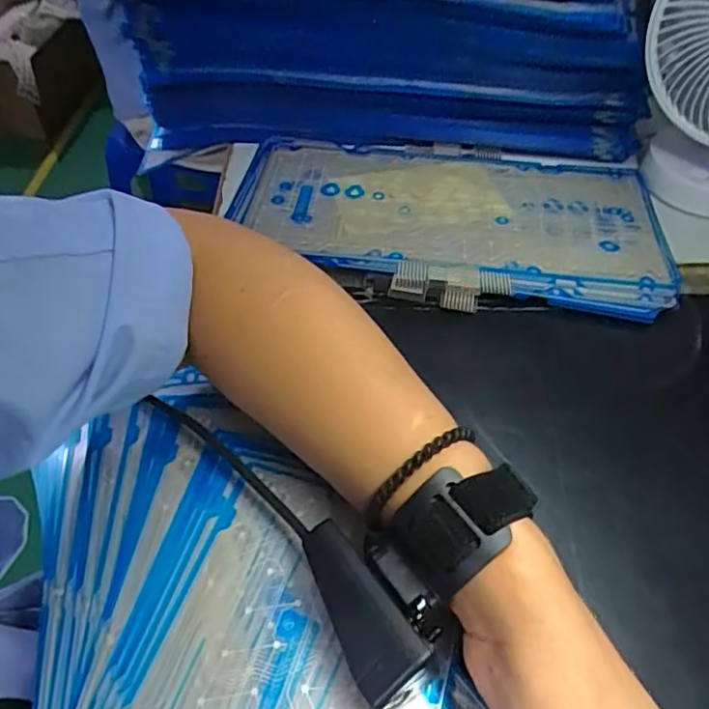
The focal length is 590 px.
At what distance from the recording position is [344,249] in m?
0.416

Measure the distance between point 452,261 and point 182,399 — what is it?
20.1cm

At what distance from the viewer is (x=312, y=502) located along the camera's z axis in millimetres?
290

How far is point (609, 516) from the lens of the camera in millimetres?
301

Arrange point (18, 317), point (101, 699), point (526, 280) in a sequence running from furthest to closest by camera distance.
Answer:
point (526, 280)
point (101, 699)
point (18, 317)

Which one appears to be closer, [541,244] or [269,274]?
[269,274]

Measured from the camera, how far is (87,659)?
0.817ft

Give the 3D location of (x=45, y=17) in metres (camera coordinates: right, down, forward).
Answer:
(-1.084, -1.182, 2.062)

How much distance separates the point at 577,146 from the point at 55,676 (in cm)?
51.2

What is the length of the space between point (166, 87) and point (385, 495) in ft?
1.495

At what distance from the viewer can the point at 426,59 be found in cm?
45.7

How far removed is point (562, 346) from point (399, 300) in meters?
0.107

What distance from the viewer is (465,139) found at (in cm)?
50.0

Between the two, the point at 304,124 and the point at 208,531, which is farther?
the point at 304,124

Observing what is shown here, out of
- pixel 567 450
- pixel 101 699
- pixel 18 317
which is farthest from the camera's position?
pixel 567 450

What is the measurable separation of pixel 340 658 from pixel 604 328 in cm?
25.7

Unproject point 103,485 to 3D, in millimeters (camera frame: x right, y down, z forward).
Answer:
(-131, 69, 308)

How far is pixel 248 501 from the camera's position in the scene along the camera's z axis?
29.2 cm

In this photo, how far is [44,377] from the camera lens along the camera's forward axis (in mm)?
216

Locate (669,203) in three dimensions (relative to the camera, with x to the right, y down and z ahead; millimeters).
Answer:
(250, -120, 466)

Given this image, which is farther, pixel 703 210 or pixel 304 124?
pixel 304 124

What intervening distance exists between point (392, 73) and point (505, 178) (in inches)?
4.90

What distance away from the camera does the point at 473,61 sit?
1.527 feet
